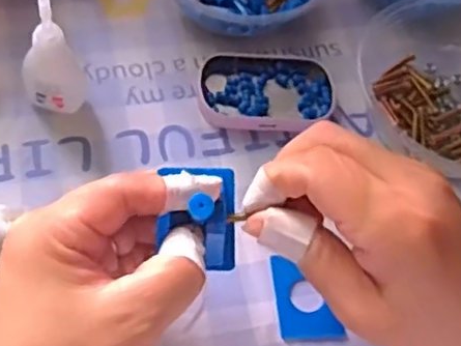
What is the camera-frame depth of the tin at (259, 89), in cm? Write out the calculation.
Edges: (199, 93), (334, 98)
Actual span parallel to the image plane ≈ 8.2 cm
Span in pixels = sqrt((334 - 199)^2 + (98 - 93)^2) = 135 px
Focal length ≈ 640 px
Distance from the camera = focal length * actual span / span in pixels = 640 * 8.2 / 135 = 38.9 cm
